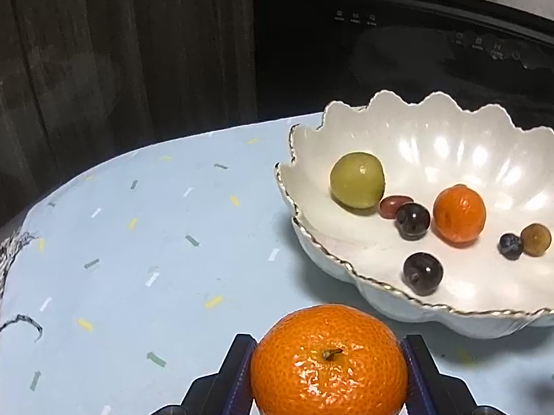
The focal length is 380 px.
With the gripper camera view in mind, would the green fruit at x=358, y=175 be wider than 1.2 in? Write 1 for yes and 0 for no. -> 1
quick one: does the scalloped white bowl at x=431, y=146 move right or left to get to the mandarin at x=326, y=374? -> left
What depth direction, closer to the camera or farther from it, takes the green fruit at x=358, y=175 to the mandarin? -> closer
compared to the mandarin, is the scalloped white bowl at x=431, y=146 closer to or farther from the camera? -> farther
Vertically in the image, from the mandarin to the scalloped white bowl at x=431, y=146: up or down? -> up
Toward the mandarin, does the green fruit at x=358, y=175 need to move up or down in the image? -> down
